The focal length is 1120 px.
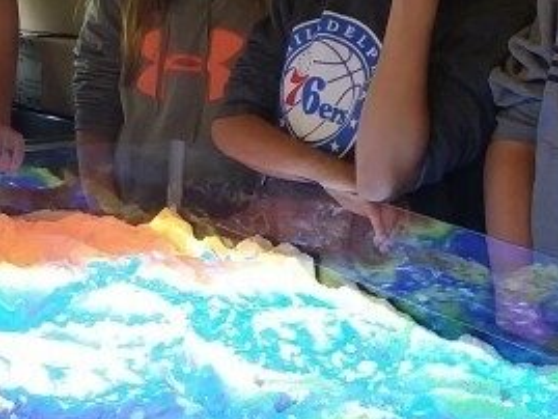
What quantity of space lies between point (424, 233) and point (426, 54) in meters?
0.26

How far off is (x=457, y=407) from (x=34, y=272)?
582mm

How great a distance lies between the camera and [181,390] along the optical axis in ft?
3.44

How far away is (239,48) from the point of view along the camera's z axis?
1.82 metres

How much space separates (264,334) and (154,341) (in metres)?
0.13

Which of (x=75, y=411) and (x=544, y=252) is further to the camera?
(x=544, y=252)

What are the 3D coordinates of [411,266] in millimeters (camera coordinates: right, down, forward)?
(157, 68, 1367)

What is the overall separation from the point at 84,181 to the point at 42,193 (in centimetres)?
6

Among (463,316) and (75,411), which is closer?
(75,411)

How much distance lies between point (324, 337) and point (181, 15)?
0.81 meters

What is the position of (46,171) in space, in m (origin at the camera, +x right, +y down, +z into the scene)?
(-0.33, -0.06, 1.59)

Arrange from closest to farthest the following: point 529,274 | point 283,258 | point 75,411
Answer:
point 75,411, point 529,274, point 283,258

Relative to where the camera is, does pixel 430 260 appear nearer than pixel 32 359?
No

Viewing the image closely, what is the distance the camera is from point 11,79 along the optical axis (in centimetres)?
174

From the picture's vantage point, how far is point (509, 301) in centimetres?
126

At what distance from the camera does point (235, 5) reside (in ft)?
6.06

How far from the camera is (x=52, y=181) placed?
62.8 inches

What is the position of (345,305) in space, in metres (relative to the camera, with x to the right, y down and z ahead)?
(0.08, 0.12, 1.36)

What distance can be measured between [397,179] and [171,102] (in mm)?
511

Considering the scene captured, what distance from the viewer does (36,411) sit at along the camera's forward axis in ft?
3.15

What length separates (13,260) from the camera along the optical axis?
1421mm

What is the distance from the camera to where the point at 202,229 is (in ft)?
5.21

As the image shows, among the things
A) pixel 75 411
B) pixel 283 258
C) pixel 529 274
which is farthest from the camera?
pixel 283 258
